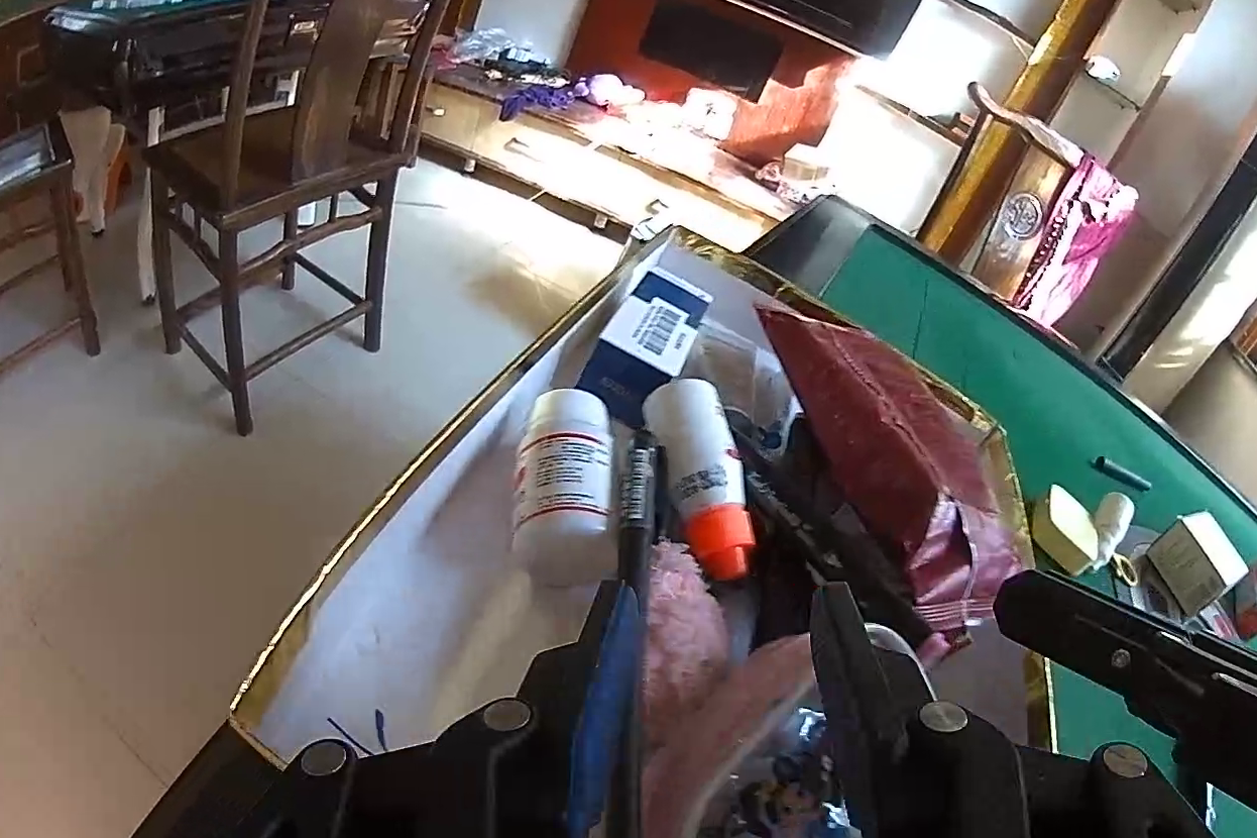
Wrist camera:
How wide is the white bottle at 565,452, for grasping purposes? Roughly is fine. Reply in plain English.
About 3 cm across.
i need the depth for the white bottle at 565,452
Roughly is fine. Reply in plain English.
Around 19 cm.
